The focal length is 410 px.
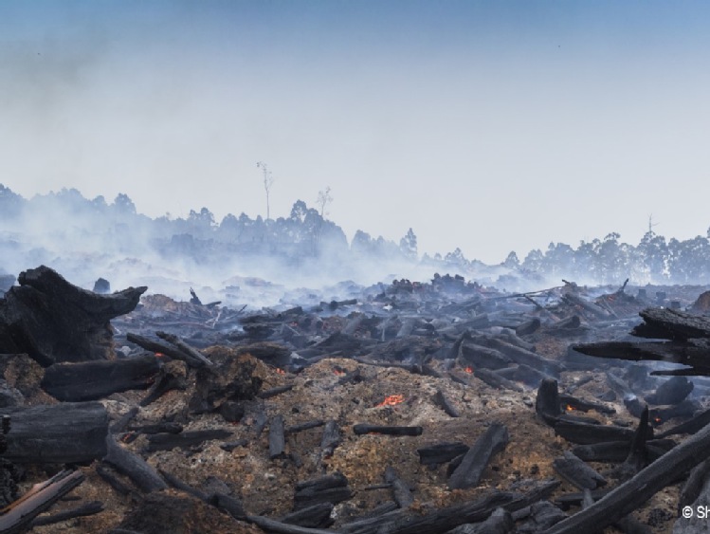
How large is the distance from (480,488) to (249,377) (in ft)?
17.3

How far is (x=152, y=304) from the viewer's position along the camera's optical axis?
28859 millimetres

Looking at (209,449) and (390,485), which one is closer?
(390,485)

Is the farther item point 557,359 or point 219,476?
point 557,359

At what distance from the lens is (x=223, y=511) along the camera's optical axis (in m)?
4.66

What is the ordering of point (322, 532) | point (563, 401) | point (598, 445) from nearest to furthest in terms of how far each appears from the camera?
point (322, 532) → point (598, 445) → point (563, 401)

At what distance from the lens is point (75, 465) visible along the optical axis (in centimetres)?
557

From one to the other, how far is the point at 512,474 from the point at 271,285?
57726mm

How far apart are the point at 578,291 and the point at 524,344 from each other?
1988 centimetres

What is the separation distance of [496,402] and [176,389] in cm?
717

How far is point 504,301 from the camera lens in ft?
101

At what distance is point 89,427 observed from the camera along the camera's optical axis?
5.14m

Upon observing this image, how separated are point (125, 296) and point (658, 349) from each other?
990 centimetres

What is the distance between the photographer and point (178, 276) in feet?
211

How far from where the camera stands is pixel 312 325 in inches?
805

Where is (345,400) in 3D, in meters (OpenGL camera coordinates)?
(-0.22, -3.07, -9.44)

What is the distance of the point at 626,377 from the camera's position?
11961 millimetres

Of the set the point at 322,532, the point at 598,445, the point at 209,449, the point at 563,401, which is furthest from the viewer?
the point at 563,401

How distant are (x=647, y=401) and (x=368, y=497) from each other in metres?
7.32

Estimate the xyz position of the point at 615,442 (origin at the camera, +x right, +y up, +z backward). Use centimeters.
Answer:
(353, -237, -555)

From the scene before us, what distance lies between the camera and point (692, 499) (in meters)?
3.26

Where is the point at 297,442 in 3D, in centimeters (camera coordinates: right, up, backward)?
(-106, -321, -751)

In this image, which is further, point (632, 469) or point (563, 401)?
point (563, 401)
